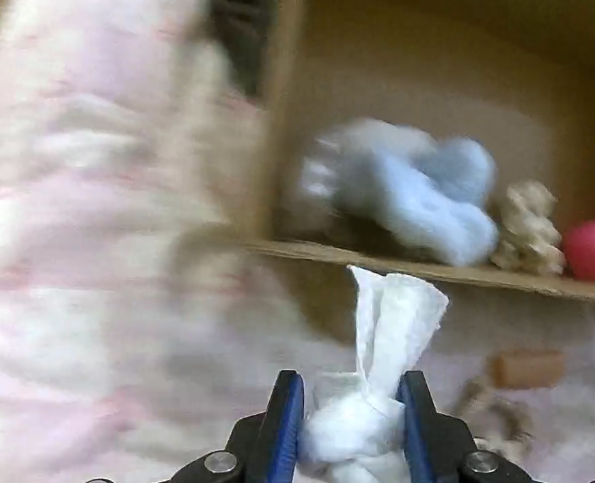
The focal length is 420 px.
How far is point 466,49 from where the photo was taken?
26.4 centimetres

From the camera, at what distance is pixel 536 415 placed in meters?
0.220

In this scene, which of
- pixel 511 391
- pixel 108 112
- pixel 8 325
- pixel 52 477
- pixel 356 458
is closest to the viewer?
pixel 356 458

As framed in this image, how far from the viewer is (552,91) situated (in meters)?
0.273

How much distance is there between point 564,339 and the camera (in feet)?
0.769

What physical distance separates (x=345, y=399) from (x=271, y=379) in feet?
0.341

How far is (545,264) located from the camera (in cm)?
24.5

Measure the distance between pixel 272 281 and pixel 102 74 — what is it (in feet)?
0.608

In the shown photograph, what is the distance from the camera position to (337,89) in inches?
10.04

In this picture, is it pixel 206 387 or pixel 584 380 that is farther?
pixel 584 380

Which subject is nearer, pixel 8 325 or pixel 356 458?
pixel 356 458

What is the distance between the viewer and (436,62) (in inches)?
10.30

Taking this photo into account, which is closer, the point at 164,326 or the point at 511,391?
the point at 164,326

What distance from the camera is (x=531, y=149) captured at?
270 mm

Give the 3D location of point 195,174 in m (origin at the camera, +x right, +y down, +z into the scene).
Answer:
(-0.062, -0.041, 0.247)

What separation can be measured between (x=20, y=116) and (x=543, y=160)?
381mm

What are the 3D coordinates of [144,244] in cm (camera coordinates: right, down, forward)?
(-8.1, 0.1, 21.1)

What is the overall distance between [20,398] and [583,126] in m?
0.430

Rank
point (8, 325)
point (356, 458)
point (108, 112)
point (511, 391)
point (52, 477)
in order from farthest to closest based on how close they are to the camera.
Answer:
1. point (108, 112)
2. point (511, 391)
3. point (8, 325)
4. point (52, 477)
5. point (356, 458)

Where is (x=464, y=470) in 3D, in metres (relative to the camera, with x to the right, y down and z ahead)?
(0.032, 0.045, 0.069)

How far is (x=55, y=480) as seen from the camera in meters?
0.161

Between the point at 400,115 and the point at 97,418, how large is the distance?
0.823ft

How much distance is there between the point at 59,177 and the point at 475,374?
0.271 m
